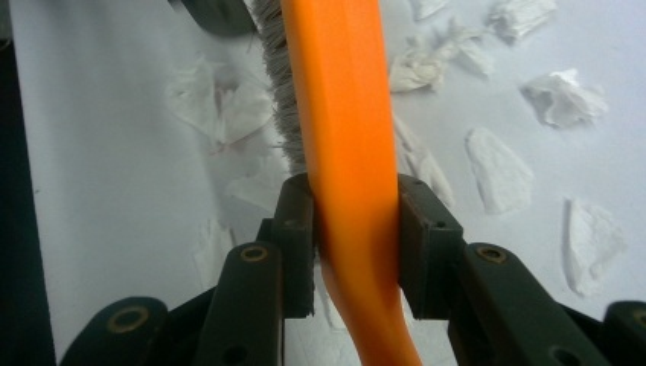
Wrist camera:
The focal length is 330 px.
distance camera the surface at (393, 339) -> 3.6 in
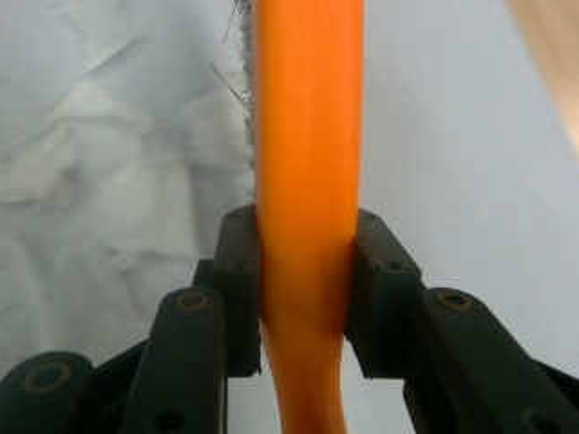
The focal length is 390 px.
distance camera the surface at (49, 111) -> 6.6 in
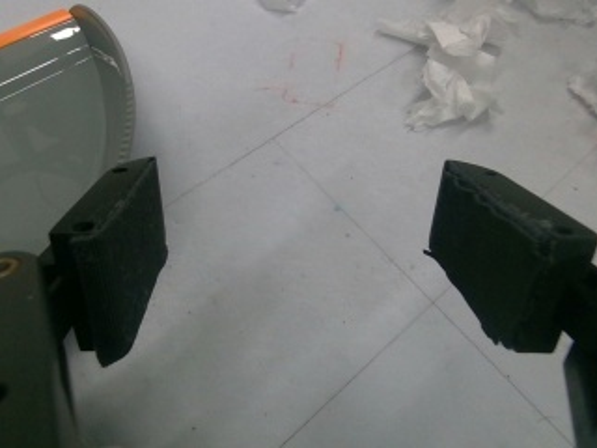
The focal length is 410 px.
distance camera the surface at (346, 120) -> 7.2 in
